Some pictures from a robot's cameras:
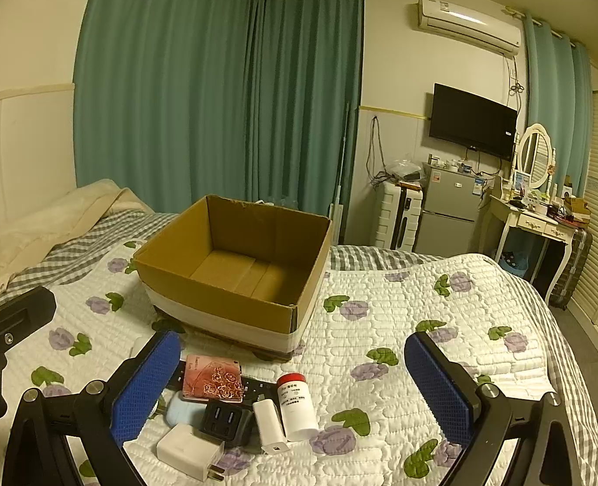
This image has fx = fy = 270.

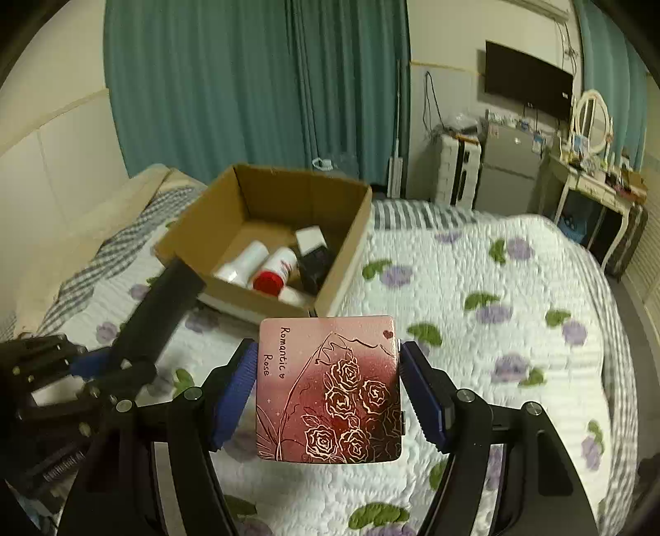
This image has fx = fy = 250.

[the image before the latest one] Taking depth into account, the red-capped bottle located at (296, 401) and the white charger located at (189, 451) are 12.3 centimeters apart.
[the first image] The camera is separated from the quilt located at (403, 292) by 42.1 centimeters.
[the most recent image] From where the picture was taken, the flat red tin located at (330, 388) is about 10.4 centimeters away.
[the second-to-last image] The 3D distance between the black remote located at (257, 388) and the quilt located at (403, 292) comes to 27.8 centimeters.
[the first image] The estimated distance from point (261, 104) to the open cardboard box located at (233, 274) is 204.0 centimeters.
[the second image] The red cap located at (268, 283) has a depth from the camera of 28.9 centimeters.
